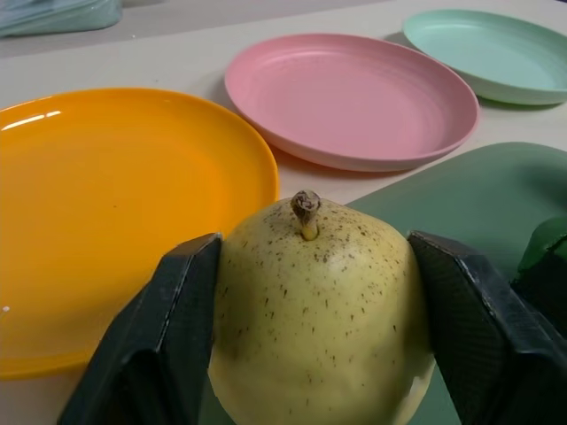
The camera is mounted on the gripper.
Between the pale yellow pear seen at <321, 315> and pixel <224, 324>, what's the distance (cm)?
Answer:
2.5
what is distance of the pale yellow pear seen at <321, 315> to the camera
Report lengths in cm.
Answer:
7.5
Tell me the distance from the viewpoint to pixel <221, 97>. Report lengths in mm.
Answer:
286
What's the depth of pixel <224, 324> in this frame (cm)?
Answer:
8.5
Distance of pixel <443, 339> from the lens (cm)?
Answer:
8.0
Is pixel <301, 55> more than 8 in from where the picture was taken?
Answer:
yes
